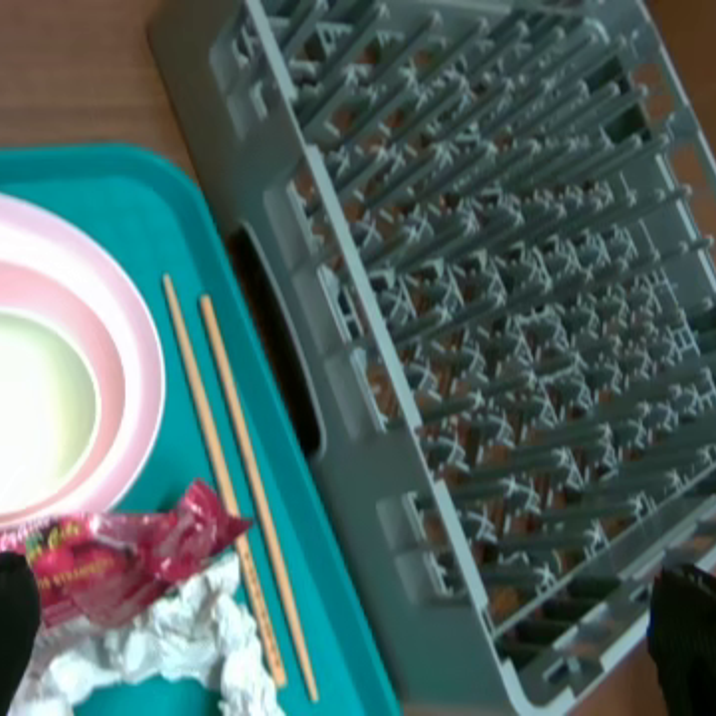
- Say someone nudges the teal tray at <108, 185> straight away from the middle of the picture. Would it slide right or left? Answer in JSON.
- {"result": "left"}
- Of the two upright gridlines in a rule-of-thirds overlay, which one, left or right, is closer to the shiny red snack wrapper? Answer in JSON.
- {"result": "left"}
